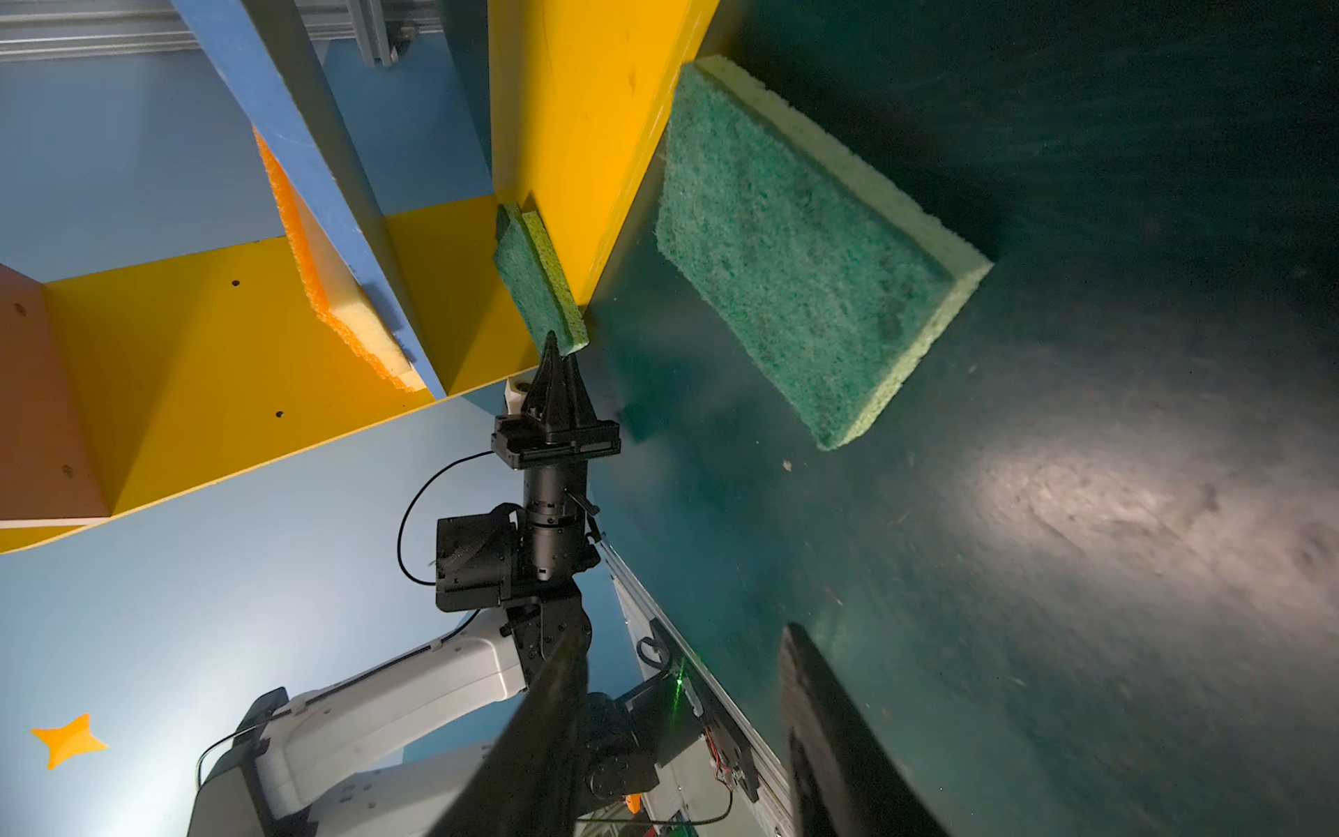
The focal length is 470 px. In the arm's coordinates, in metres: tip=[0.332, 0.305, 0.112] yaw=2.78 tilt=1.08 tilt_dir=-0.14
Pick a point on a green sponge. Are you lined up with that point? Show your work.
Green sponge: at (839, 277)
Spot straight below the gripper: (973, 460)
Error right in the picture ≈ -0.042 m
Error up in the picture ≈ 0.040 m
Picture right, in the arm's axes = (cos(yaw), sin(yaw)) = (cos(2.78), sin(2.78)) = (-0.935, 0.354)
Picture up, in the arm's axes = (-sin(yaw), cos(yaw)) = (-0.354, -0.935)
Move = error right × picture right + error up × picture up = -0.042 × (-0.935, 0.354) + 0.040 × (-0.354, -0.935) = (0.025, -0.052) m
Target = tip + move = (0.332, 0.305) + (0.025, -0.052) = (0.357, 0.253) m
Length of the move = √(0.025² + (-0.052)²) = 0.058 m
Lined up (within 0.02 m)? 0.058 ≥ 0.02, so no
